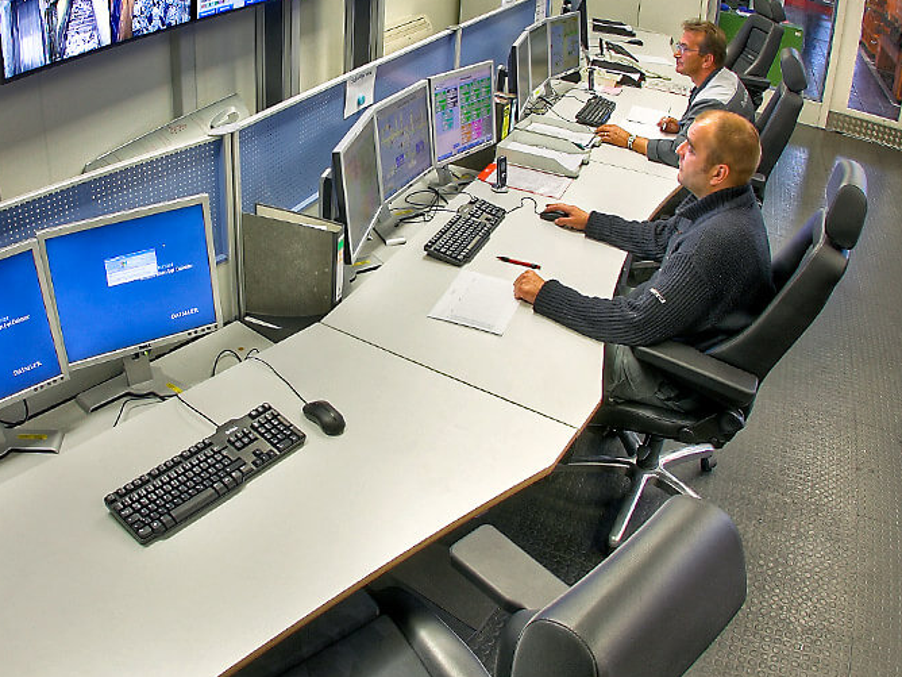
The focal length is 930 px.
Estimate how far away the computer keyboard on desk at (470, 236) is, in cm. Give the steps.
Edge pixels: (493, 204), (439, 260)
Real size: about 27.9 cm
Size in pixels = sqrt((493 - 439)^2 + (260 - 204)^2) = 78 px
Distance from the camera = focal length * real size / size in pixels = 930 * 27.9 / 78 = 332.7 cm
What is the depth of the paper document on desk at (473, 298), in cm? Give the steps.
Edge pixels: (443, 293), (516, 312)
Real size: about 23.1 cm
Size in pixels = sqrt((516 - 443)^2 + (312 - 293)^2) = 75 px
Distance from the camera = focal length * real size / size in pixels = 930 * 23.1 / 75 = 286.4 cm
